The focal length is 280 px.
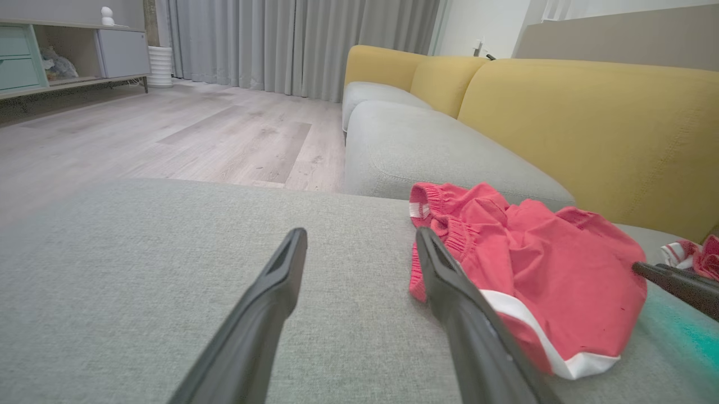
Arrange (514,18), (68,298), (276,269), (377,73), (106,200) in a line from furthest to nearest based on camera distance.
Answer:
1. (377,73)
2. (514,18)
3. (106,200)
4. (68,298)
5. (276,269)

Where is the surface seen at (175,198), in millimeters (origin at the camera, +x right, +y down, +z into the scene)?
(-218, -19, 321)

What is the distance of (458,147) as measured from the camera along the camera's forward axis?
774mm

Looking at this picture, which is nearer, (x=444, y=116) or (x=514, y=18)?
(x=444, y=116)

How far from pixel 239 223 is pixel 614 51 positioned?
4.744 feet

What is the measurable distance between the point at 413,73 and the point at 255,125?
1.544 meters

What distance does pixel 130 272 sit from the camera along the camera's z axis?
20.8cm

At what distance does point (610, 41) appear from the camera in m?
1.008

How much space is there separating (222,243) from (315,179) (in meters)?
1.083

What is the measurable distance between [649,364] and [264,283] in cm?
29.2

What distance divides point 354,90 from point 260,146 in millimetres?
859

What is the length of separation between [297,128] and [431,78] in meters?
1.074

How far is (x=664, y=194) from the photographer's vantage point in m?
0.577

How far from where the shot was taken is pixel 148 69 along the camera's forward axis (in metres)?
2.252

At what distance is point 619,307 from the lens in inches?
8.16

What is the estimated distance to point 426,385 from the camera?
16.3 centimetres

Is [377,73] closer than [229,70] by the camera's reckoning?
Yes

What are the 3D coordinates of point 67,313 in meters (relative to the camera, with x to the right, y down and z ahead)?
(-0.192, 0.066, 0.170)

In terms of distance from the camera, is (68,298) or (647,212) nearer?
(68,298)

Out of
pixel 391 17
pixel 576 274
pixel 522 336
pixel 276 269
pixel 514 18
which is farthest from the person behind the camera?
pixel 391 17

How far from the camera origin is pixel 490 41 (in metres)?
1.874

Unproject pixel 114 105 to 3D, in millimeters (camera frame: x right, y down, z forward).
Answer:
(-1713, -761, 1851)

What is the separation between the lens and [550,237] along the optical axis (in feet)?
0.858
